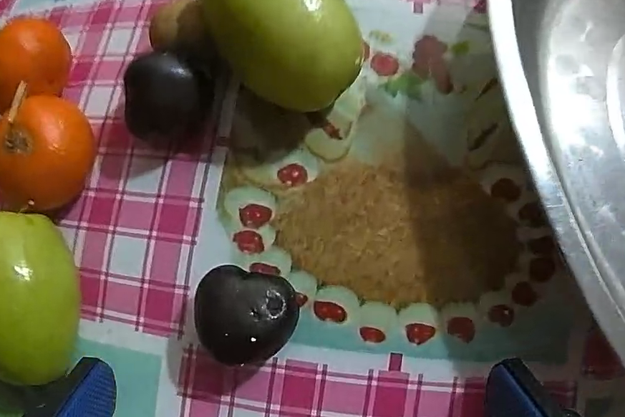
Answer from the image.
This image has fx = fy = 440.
- how wide would u say the dark plum seen at (245, 312) is
- 0.026 meters
- Can you estimate how far the larger green fruit seen at (282, 29) is from the dark plum seen at (245, 312)?
- 0.071 meters
- From where this photo was taken, how far away is the dark plum seen at (245, 312)?
- 0.105 meters
